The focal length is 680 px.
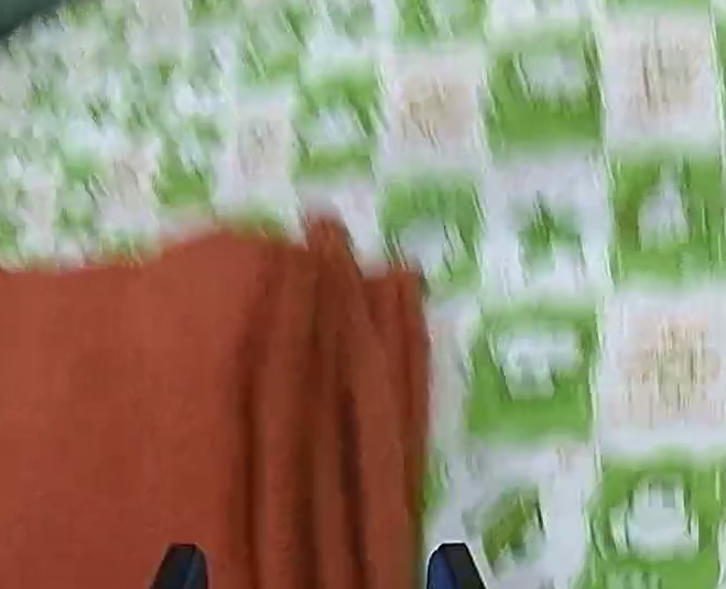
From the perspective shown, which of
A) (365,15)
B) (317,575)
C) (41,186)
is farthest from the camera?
(41,186)

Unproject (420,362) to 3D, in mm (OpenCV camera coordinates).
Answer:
(16, 19, 192)

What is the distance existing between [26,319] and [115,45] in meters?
0.18

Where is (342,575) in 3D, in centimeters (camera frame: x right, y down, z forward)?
(-0.4, 6.5, 14.8)

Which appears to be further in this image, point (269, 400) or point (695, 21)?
point (695, 21)

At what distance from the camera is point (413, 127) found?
235mm

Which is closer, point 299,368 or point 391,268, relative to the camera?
point 299,368

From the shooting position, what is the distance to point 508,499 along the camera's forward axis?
0.18m

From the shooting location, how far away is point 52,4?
0.40 metres

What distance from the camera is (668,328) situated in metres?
0.18

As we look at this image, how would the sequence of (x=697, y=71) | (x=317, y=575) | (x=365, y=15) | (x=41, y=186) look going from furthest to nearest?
(x=41, y=186)
(x=365, y=15)
(x=697, y=71)
(x=317, y=575)

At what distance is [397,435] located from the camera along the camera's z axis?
16.4 cm

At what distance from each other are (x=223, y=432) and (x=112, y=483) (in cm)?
4.9

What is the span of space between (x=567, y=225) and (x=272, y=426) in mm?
111

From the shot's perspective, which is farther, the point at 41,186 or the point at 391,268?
the point at 41,186

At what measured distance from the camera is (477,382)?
198mm

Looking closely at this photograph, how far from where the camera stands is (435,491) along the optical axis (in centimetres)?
18.7

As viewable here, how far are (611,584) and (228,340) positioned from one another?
0.12 metres

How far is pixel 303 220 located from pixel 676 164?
132 mm

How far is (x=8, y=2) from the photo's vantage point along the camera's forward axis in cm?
40.5

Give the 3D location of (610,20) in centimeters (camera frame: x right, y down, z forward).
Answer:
(8.5, -9.6, 21.0)

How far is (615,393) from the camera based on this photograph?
0.18 metres

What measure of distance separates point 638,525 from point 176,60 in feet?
0.93
